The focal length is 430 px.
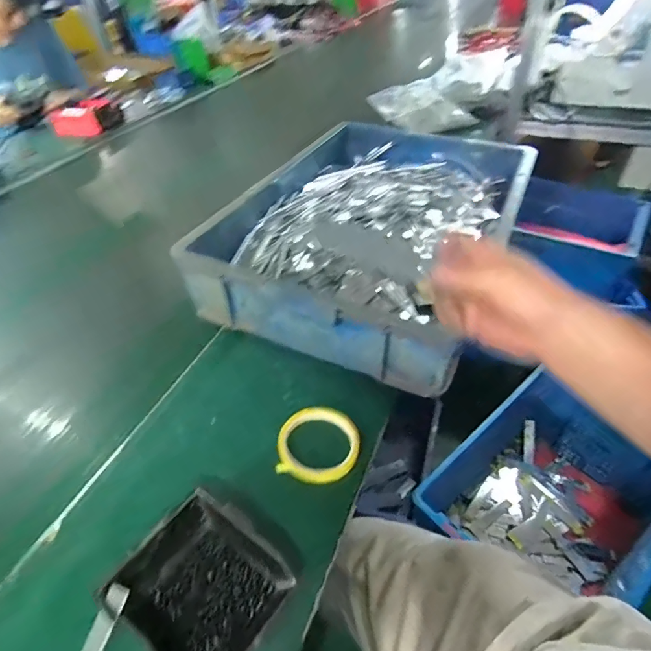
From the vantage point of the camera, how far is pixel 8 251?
1187 millimetres

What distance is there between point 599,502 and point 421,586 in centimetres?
82.8

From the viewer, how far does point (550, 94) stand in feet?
4.74

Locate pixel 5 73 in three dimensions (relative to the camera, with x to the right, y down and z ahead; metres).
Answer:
(-1.113, -0.876, 1.505)

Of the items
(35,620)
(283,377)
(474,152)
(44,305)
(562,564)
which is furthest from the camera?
(44,305)

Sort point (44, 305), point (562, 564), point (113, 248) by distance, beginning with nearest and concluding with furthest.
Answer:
1. point (562, 564)
2. point (44, 305)
3. point (113, 248)

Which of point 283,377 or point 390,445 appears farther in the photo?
point 390,445

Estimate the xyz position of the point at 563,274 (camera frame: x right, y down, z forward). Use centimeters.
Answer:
(72.2, -15.5, 131.4)

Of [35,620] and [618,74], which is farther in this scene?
[618,74]

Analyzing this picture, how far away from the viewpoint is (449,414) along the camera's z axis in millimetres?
1315

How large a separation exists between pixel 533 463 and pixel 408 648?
0.81 metres

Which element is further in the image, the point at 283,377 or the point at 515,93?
the point at 515,93

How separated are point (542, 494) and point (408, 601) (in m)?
0.81

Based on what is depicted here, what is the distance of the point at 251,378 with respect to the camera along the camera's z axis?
24.24 inches

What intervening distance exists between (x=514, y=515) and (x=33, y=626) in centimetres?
112.9

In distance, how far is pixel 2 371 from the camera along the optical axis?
46.89 inches

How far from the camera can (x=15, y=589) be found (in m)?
0.41

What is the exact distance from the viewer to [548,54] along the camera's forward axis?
1.49 meters

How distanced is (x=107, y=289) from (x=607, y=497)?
1.56 m

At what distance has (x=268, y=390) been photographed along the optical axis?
2.025 ft

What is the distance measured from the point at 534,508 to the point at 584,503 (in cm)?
12.2

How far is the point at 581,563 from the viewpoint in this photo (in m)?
1.09

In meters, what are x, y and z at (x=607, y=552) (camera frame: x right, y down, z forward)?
(0.711, 0.571, 1.090)
